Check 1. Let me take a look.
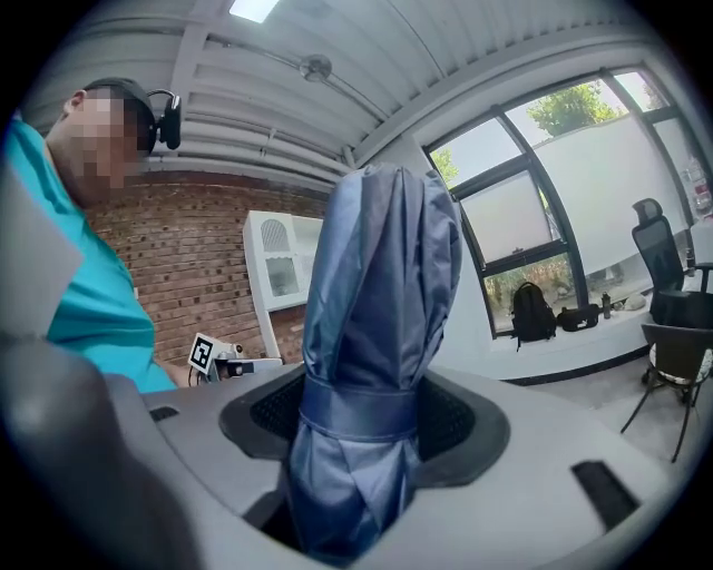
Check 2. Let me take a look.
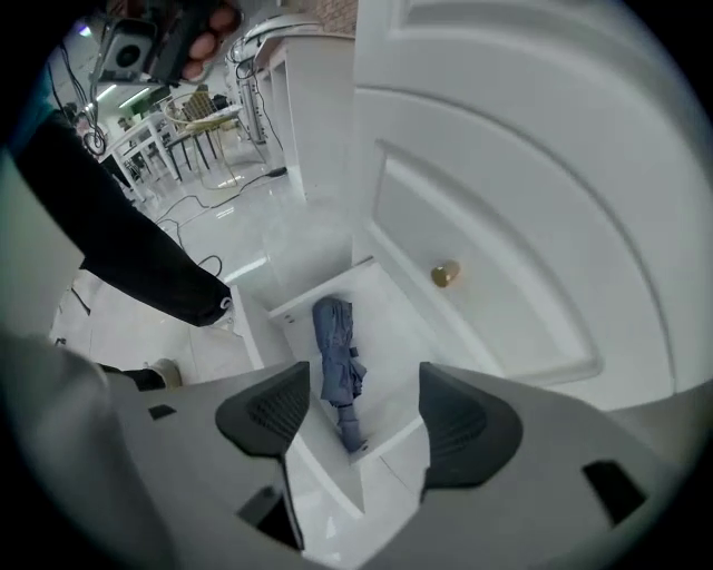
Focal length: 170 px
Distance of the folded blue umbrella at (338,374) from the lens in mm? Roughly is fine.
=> ~289 millimetres.
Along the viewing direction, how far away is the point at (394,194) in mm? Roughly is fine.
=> ~185 millimetres.
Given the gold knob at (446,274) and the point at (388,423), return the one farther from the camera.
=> The point at (388,423).
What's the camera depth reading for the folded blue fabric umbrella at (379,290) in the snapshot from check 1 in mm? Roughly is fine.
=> ~68 millimetres.
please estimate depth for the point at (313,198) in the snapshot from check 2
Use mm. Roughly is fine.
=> ~764 millimetres.
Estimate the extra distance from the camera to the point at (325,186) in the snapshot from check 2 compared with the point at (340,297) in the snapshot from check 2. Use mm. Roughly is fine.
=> ~338 millimetres.
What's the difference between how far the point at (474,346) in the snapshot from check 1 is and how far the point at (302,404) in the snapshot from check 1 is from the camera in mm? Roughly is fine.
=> ~1231 millimetres.
